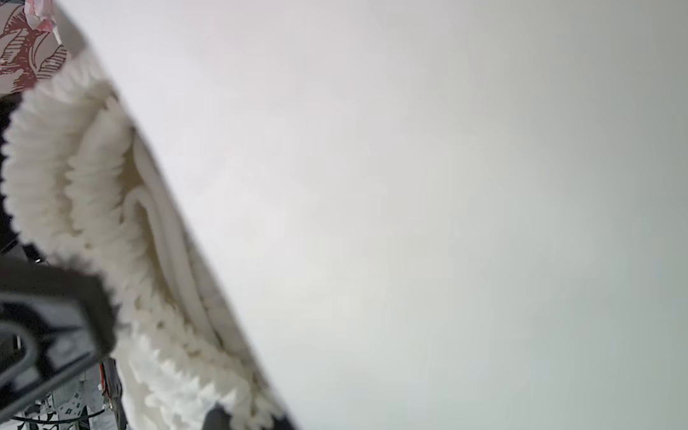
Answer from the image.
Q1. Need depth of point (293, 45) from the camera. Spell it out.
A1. Two inches.

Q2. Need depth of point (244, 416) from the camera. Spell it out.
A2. Four inches.

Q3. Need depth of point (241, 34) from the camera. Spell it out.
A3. Two inches.

